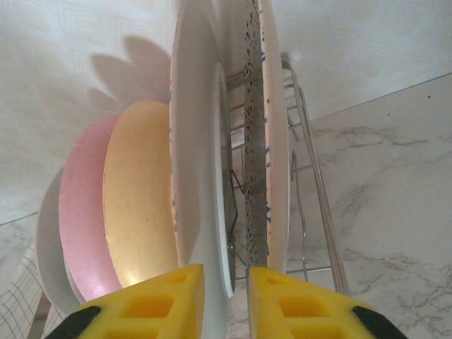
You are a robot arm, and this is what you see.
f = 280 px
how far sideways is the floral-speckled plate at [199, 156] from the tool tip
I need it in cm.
left: 1.1 centimeters
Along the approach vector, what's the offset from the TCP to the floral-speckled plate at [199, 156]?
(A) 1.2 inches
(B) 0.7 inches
A
